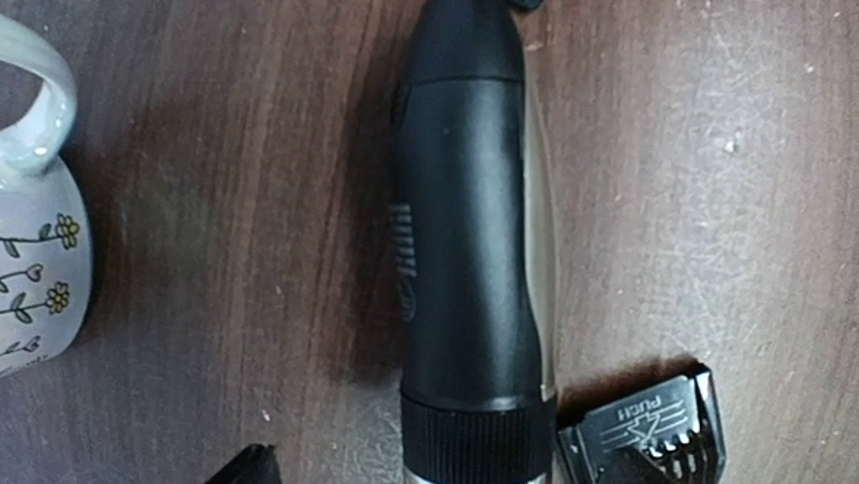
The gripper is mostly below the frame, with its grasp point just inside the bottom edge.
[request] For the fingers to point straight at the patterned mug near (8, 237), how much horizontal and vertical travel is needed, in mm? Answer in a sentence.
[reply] The lateral and vertical move bringing the gripper in line with the patterned mug near (8, 237) is 124 mm left and 40 mm up.
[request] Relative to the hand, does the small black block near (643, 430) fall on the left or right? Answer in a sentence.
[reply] In this image, the small black block near (643, 430) sits on the gripper's right.
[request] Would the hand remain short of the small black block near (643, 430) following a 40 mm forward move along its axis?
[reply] No
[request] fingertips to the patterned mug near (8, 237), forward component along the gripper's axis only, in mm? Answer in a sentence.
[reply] Depth-wise, along the approach, the patterned mug near (8, 237) lies in front of the fingers by 28 mm.
